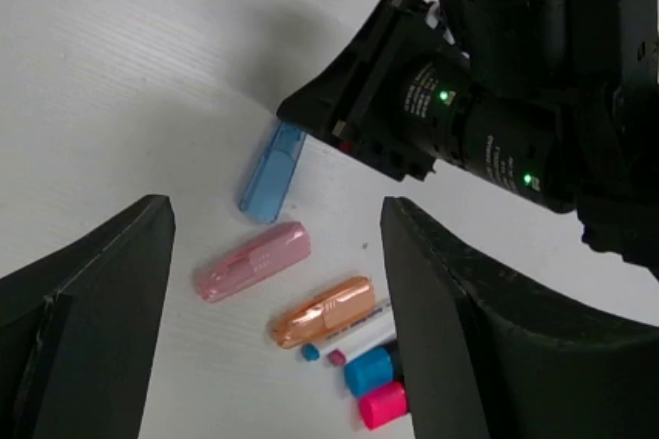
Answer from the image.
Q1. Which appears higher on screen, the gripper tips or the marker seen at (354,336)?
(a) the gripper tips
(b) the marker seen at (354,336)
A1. a

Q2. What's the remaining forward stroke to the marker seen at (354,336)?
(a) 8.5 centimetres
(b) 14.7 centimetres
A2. a

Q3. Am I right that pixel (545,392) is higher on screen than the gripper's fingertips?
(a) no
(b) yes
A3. a

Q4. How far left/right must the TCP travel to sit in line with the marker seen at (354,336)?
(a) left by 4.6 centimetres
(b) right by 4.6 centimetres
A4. b

